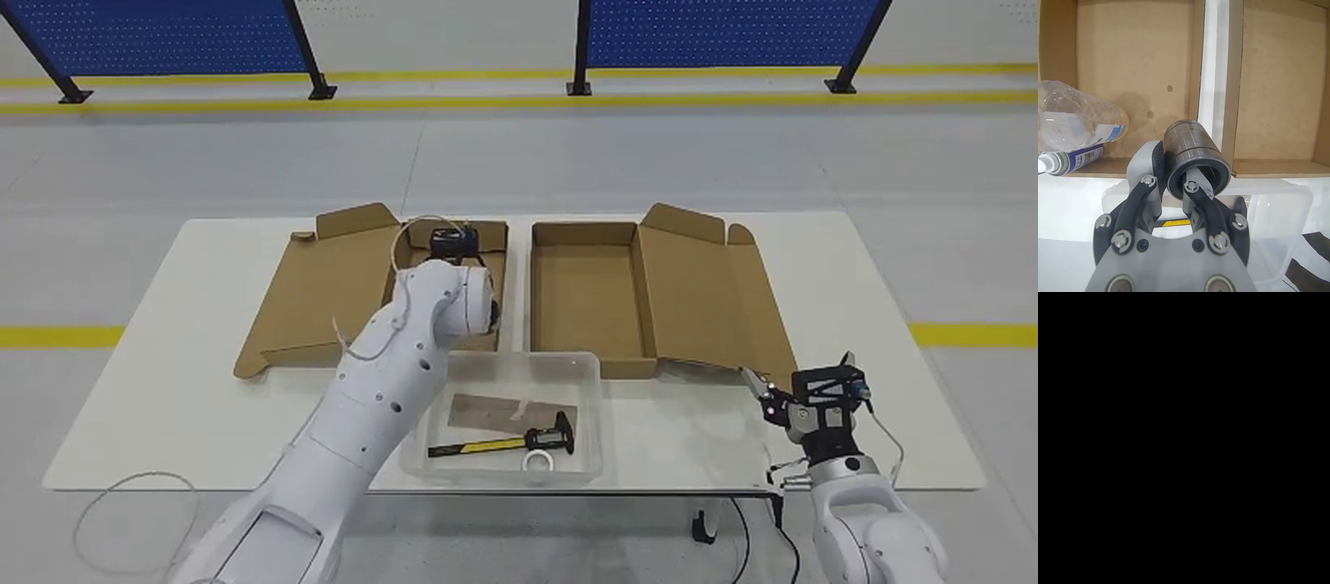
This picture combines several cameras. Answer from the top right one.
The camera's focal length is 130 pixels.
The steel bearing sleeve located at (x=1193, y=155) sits 113 mm from the camera.
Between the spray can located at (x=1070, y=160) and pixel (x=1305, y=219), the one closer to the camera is the spray can located at (x=1070, y=160).
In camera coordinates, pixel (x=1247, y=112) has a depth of 257 mm.
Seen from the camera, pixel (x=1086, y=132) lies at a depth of 112 mm.
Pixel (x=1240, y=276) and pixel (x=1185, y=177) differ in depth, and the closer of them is pixel (x=1240, y=276).
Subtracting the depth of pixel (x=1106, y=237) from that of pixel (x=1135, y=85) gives 167 mm.
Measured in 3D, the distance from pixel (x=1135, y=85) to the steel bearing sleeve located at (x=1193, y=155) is 187 mm.
